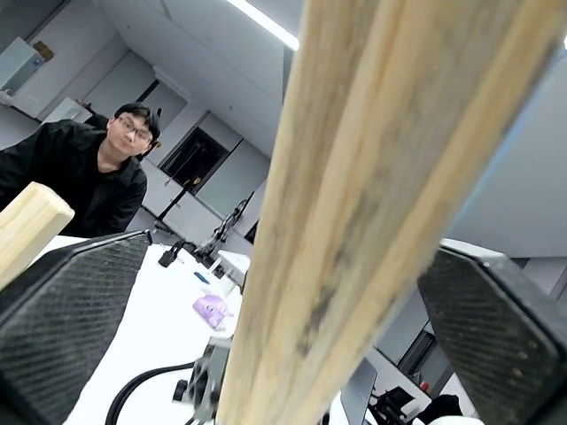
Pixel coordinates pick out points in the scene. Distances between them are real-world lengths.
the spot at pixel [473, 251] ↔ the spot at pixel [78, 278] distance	0.093 meters
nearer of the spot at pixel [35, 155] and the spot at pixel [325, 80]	the spot at pixel [325, 80]
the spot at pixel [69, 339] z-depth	0.060 meters
